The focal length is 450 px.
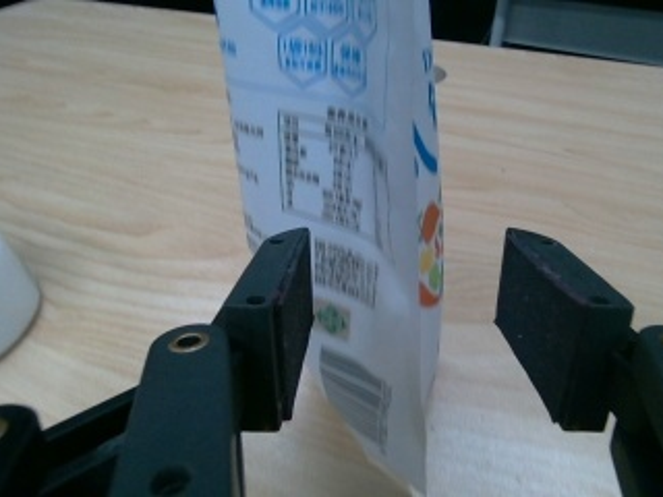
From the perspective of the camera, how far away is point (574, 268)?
81 mm

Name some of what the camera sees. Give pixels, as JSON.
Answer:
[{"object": "pouch", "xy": [347, 125]}]

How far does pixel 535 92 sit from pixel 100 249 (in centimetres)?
33.0

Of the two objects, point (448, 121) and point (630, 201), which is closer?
point (630, 201)

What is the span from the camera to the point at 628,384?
0.066m

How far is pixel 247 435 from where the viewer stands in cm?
16.9

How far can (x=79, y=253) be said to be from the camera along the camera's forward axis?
251 mm

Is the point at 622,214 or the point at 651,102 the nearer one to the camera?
the point at 622,214

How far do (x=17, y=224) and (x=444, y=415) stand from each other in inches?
10.19

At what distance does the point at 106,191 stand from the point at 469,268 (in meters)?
0.224

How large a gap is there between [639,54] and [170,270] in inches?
61.10

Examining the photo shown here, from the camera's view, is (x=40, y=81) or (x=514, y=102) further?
(x=40, y=81)

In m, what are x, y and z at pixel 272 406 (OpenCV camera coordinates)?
(-0.010, 0.027, 0.077)

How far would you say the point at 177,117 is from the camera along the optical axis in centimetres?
35.8

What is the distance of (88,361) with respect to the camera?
0.200 m

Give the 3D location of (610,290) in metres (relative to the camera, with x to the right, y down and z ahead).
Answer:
(0.047, 0.007, 0.072)

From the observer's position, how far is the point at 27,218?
278 mm

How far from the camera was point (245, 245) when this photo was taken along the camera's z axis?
0.245 m
